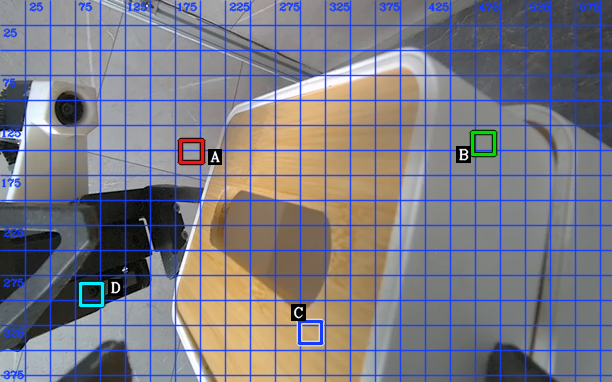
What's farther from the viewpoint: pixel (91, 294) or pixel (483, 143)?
pixel (91, 294)
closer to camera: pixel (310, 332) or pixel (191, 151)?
pixel (310, 332)
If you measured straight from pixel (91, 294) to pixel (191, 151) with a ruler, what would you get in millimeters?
557 mm
